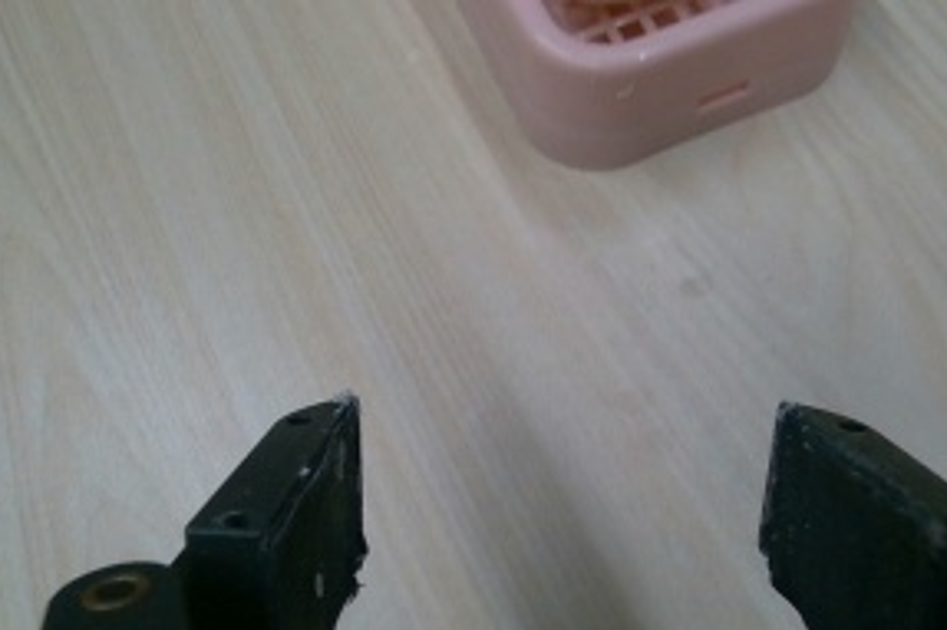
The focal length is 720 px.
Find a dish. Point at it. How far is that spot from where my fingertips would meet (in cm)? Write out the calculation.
Where the fingertips would meet: at (550, 437), depth ≈ 11.2 cm
Dish: at (671, 64), depth ≈ 15.5 cm
Ahead = object depth − fingertip depth = 15.5 − 11.2 = 4.3 cm
Right of the fingertips ≈ 3.0 cm
Down from the fingertips ≈ -7.8 cm
Distance = √(ahead² + right² + down²) = √(4.3² + 3.0² + (-7.8)²) = 9.4 cm
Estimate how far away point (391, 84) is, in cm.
19.3
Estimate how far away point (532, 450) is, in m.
0.159
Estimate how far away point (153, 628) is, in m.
0.061
